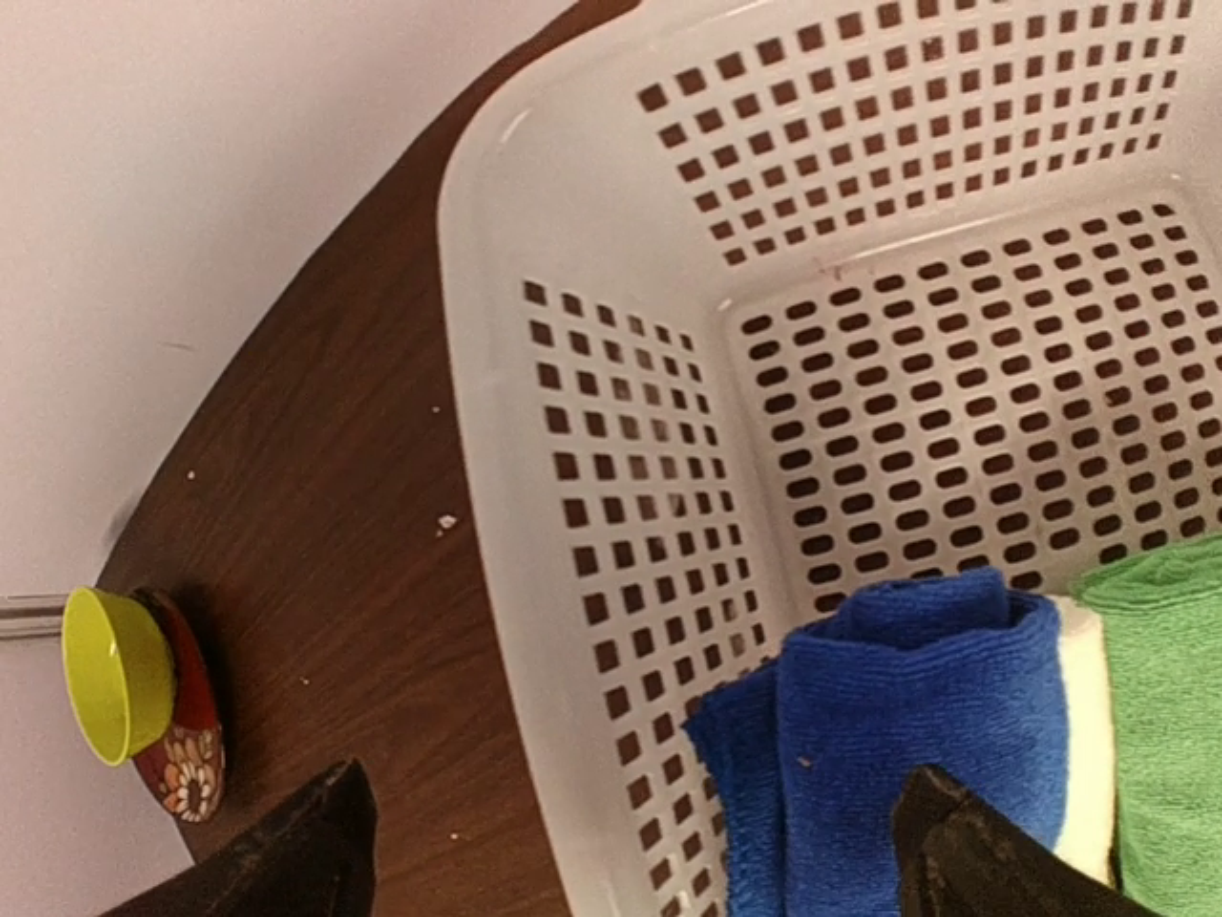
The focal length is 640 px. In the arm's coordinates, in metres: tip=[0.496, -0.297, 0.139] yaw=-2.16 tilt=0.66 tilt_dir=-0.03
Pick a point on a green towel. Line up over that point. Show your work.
Green towel: at (1156, 600)
Going straight down, the gripper lands at: (707, 742)
Gap right in the image ≈ 0.108 m
Gap up in the image ≈ 0.026 m
Image right, in the arm's axes = (cos(yaw), sin(yaw)) = (cos(-2.16), sin(-2.16)) = (-0.556, -0.831)
Image up, in the arm's axes = (-sin(yaw), cos(yaw)) = (0.831, -0.556)
Move = gap right × image right + gap up × image up = 0.108 × (-0.556, -0.831) + 0.026 × (0.831, -0.556) = (-0.038, -0.104) m
New position = tip + move = (0.496, -0.297) + (-0.038, -0.104) = (0.458, -0.401) m
Distance to move = √((-0.038)² + (-0.104)²) = 0.111 m
Lined up to begin with (within 0.02 m)? 0.111 ≥ 0.02, so no
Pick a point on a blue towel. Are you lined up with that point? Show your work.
Blue towel: at (930, 669)
Going straight down, the gripper lands at: (707, 742)
Gap right in the image ≈ 0.046 m
Gap up in the image ≈ 0.019 m
Image right, in the arm's axes = (cos(yaw), sin(yaw)) = (cos(-2.16), sin(-2.16)) = (-0.556, -0.831)
Image up, in the arm's axes = (-sin(yaw), cos(yaw)) = (0.831, -0.556)
Move = gap right × image right + gap up × image up = 0.046 × (-0.556, -0.831) + 0.019 × (0.831, -0.556) = (-0.010, -0.049) m
New position = tip + move = (0.496, -0.297) + (-0.010, -0.049) = (0.486, -0.346) m
Distance to move = √((-0.010)² + (-0.049)²) = 0.050 m
Lined up (within 0.02 m)? 0.050 ≥ 0.02, so no
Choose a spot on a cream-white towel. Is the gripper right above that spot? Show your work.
Cream-white towel: at (1083, 845)
Going straight down, the gripper lands at: (707, 742)
Gap right in the image ≈ 0.096 m
Gap up in the image ≈ -0.038 m
Image right, in the arm's axes = (cos(yaw), sin(yaw)) = (cos(-2.16), sin(-2.16)) = (-0.556, -0.831)
Image up, in the arm's axes = (-sin(yaw), cos(yaw)) = (0.831, -0.556)
Move = gap right × image right + gap up × image up = 0.096 × (-0.556, -0.831) + (-0.038) × (0.831, -0.556) = (-0.085, -0.059) m
New position = tip + move = (0.496, -0.297) + (-0.085, -0.059) = (0.411, -0.356) m
Distance to move = √((-0.085)² + (-0.059)²) = 0.103 m
Lined up (within 0.02 m)? 0.103 ≥ 0.02, so no
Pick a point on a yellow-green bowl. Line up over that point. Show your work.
Yellow-green bowl: at (117, 650)
Going straight down, the gripper lands at: (707, 742)
Gap right in the image ≈ -0.335 m
Gap up in the image ≈ -0.022 m (measured in the arm's xy plane; from this camera angle, the point appears above the landing spot)
Image right, in the arm's axes = (cos(yaw), sin(yaw)) = (cos(-2.16), sin(-2.16)) = (-0.556, -0.831)
Image up, in the arm's axes = (-sin(yaw), cos(yaw)) = (0.831, -0.556)
Move = gap right × image right + gap up × image up = -0.335 × (-0.556, -0.831) + (-0.022) × (0.831, -0.556) = (0.168, 0.291) m
New position = tip + move = (0.496, -0.297) + (0.168, 0.291) = (0.664, -0.006) m
Distance to move = √(0.168² + 0.291²) = 0.336 m
Lined up to begin with (within 0.02 m)? 0.336 ≥ 0.02, so no
